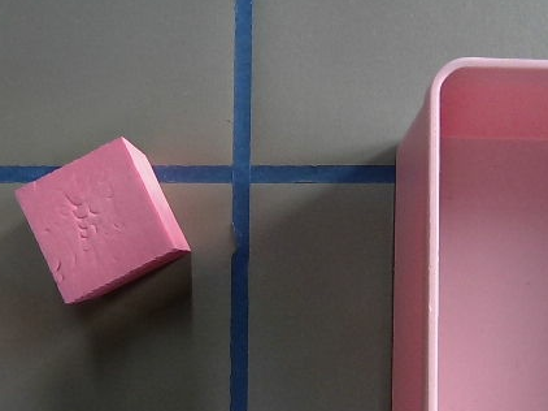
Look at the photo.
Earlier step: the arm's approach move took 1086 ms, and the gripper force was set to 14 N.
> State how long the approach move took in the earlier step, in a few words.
1086 ms
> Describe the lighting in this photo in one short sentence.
The lighting is dim and uneven, with soft shadows on the grey surface.
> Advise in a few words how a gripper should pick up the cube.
Grip opposite sides gently, aligned with its rotation.
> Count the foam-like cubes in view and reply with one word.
One
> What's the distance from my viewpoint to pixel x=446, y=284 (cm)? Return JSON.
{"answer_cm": 33.6}
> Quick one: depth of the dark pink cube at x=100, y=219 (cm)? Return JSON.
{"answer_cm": 28.4}
